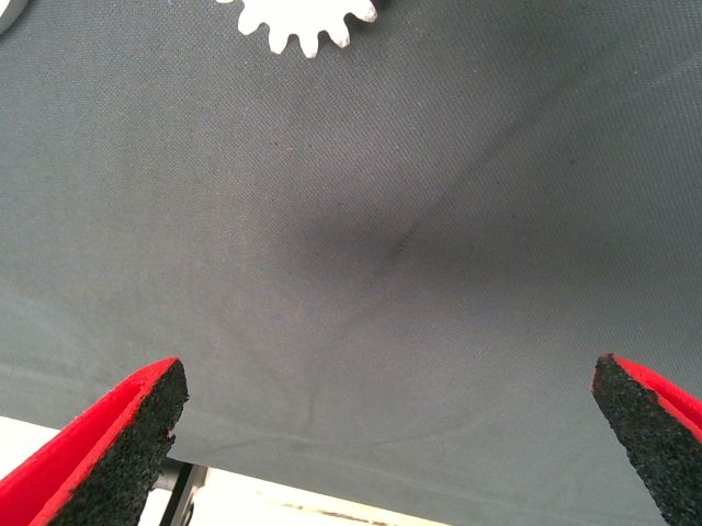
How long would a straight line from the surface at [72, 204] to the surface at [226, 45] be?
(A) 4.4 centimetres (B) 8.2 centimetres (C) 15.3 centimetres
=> B
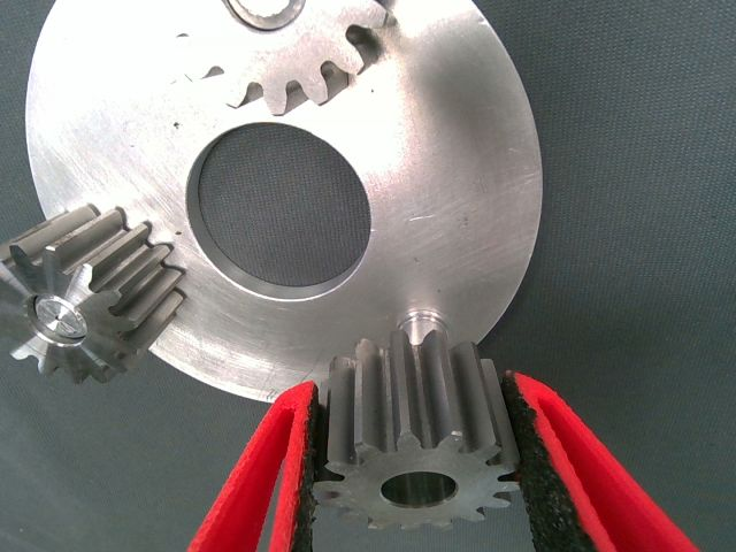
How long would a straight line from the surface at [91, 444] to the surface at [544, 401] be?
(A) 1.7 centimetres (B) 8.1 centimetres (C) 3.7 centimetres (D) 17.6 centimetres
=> D
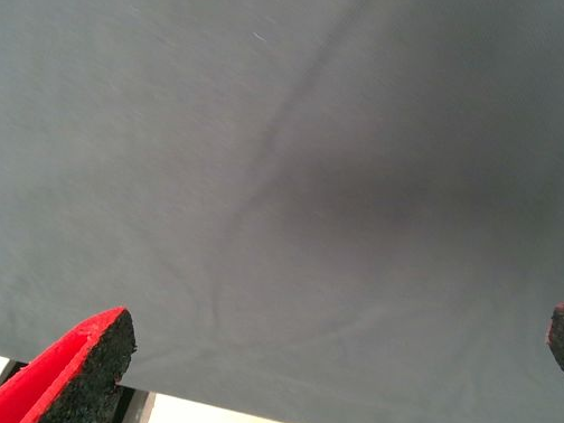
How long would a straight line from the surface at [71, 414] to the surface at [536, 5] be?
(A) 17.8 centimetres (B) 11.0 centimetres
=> A
